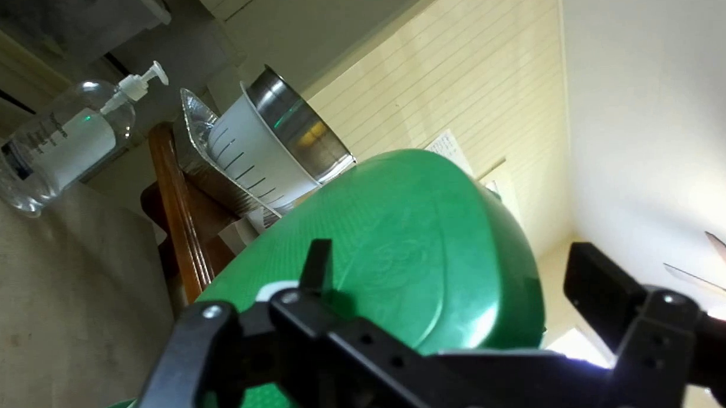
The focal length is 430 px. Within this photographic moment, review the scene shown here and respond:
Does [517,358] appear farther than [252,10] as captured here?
No

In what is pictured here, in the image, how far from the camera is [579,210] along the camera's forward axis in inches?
153.30

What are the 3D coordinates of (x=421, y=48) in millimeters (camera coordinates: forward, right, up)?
(2102, 287, 756)

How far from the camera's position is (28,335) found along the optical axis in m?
0.47

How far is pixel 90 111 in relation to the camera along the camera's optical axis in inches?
22.83

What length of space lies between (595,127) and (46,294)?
3022 millimetres

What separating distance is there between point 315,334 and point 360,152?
2301 millimetres

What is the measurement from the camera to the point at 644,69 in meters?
2.09

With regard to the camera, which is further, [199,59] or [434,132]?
[434,132]

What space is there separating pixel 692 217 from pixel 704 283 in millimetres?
662

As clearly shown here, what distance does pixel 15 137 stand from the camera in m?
0.57

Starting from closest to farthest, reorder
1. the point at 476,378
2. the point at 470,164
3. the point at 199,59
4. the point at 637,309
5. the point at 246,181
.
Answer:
the point at 476,378, the point at 637,309, the point at 246,181, the point at 199,59, the point at 470,164

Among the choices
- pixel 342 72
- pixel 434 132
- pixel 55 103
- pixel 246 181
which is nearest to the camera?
pixel 55 103

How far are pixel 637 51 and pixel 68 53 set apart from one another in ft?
7.49

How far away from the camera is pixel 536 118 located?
2.92 m

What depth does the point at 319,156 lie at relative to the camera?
2.578 ft

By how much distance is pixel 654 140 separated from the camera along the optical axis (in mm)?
2365

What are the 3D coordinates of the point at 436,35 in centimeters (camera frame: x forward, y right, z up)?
(208.1, 35.2, 81.4)

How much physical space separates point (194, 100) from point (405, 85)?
59.58 inches

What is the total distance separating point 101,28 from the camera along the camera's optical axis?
3.214 ft

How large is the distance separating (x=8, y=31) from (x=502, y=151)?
2706 mm

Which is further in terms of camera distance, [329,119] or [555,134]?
[555,134]

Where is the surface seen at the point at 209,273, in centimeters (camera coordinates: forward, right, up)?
(57.6, -20.3, -9.3)
